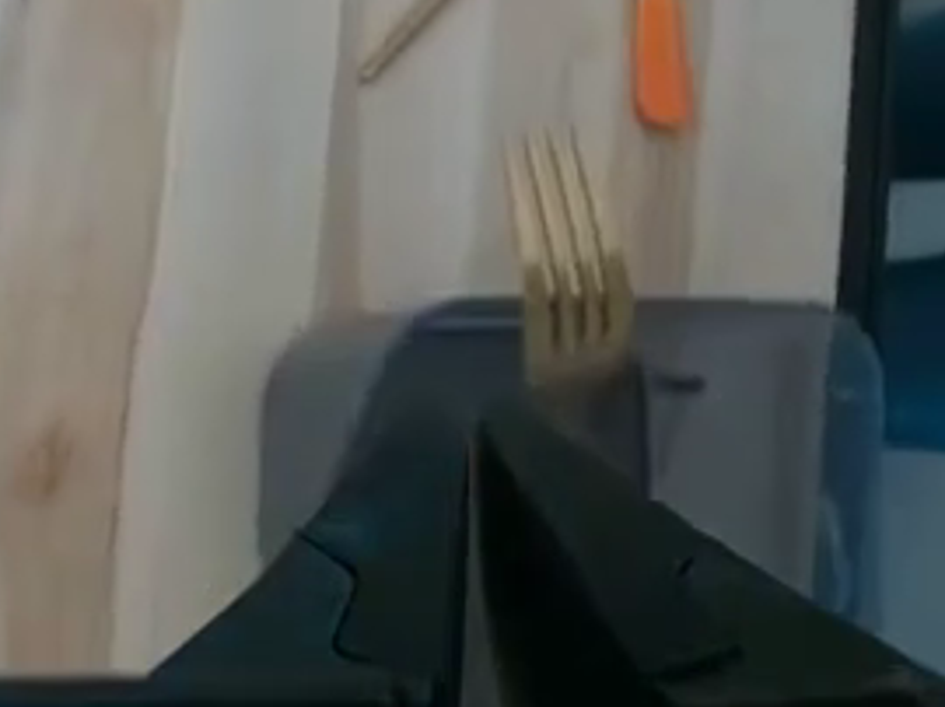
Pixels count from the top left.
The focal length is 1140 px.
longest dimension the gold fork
~0.053 metres

